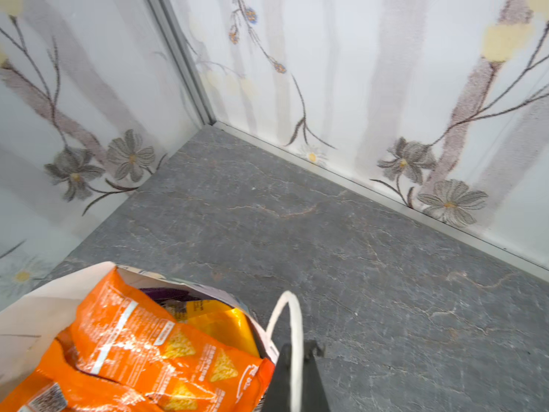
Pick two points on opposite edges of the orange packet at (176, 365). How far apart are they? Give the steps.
Physical size ≈ 13.4 cm
Edge pixels: (78, 307), (251, 410)
Size in pixels = √((251 − 78)² + (410 − 307)²) = 201 px
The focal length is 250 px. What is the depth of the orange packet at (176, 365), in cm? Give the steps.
Depth = focal length × physical size / size in pixels = 250 × 13.4 / 201 = 16.7 cm
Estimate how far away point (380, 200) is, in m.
0.506
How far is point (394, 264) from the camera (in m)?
0.432
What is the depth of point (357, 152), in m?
0.482
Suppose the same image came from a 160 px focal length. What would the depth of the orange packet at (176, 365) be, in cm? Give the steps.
Depth = focal length × physical size / size in pixels = 160 × 13.4 / 201 = 10.7 cm
